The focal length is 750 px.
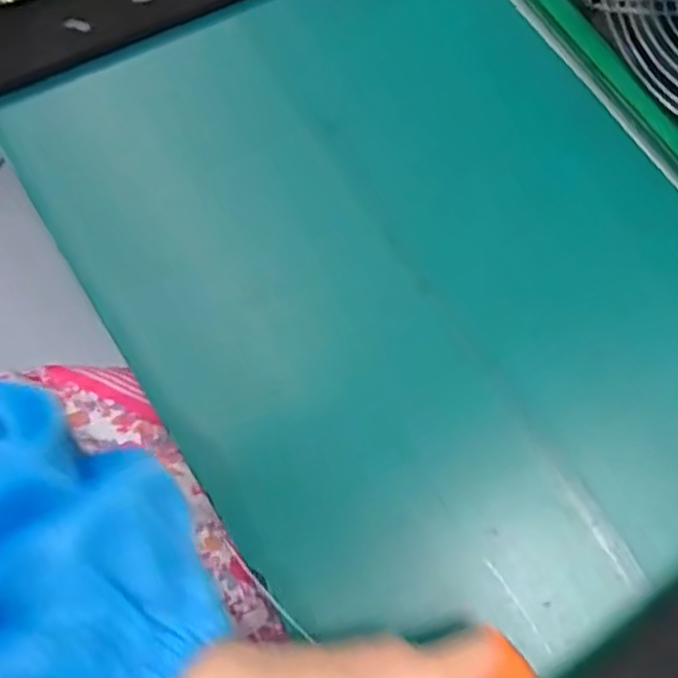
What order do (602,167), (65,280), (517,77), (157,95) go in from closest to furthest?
(157,95) → (517,77) → (602,167) → (65,280)

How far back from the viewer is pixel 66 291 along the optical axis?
1487mm

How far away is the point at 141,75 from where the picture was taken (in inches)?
18.59

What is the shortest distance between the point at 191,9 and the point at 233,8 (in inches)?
1.00

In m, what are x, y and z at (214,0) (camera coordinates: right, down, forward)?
(-0.077, -0.209, 0.455)

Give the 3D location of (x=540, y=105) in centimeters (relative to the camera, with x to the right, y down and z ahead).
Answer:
(16.1, -18.7, 57.9)

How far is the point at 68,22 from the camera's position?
17.72 inches

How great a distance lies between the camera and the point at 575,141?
612mm

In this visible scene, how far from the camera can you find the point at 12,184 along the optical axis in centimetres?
129.0

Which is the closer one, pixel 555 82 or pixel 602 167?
pixel 555 82

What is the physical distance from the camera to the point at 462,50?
0.53m

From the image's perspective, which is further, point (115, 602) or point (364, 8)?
point (364, 8)

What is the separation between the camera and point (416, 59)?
0.53m

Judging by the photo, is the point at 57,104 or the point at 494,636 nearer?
the point at 494,636

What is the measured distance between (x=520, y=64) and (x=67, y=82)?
0.32m

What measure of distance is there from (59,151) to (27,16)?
3.86 inches

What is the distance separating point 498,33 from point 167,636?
0.43 metres

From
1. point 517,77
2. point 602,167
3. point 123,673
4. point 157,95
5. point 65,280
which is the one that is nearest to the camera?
point 123,673

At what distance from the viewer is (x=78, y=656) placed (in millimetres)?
278

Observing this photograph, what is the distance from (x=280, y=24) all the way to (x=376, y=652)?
0.37 m

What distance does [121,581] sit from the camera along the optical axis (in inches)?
11.41

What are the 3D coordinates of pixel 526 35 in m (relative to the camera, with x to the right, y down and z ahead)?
(0.135, -0.218, 0.520)
